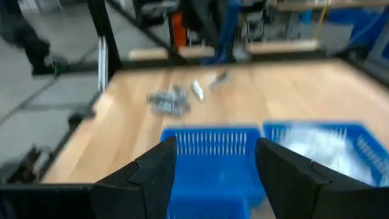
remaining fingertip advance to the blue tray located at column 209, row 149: 19.3 centimeters
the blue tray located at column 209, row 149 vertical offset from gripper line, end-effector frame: 12.3 centimeters down
